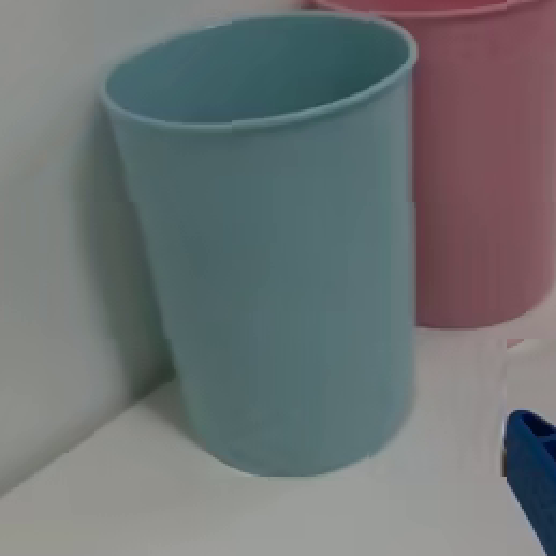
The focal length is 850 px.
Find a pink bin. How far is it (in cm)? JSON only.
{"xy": [466, 125], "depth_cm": 49.7}
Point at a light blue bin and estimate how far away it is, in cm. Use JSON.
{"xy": [267, 247], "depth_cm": 40.9}
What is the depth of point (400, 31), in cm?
44.8
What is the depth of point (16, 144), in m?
0.458
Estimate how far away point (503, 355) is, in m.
0.543
